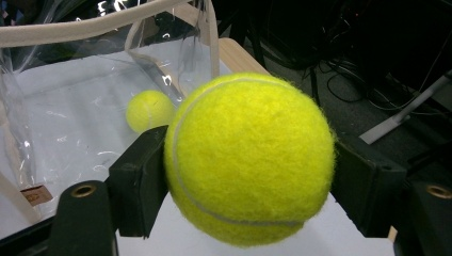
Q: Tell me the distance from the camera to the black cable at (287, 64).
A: around 62.9 inches
